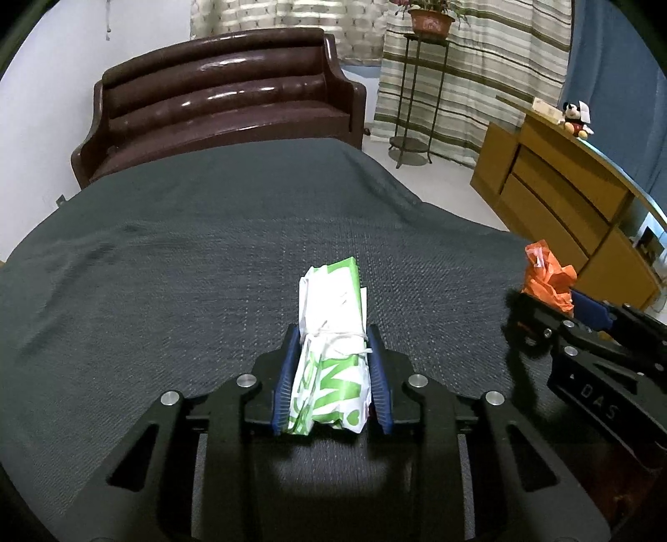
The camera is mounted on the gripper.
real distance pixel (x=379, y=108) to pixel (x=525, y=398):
213.4 centimetres
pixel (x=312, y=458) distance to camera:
9.5 centimetres
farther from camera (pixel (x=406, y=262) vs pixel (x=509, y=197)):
Pixel (x=509, y=197)
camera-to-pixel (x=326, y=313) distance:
10.9 centimetres
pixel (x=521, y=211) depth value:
105.7 centimetres
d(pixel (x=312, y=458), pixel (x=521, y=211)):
142.7 centimetres
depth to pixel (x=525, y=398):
10.9 centimetres
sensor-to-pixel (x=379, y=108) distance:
173.3 centimetres
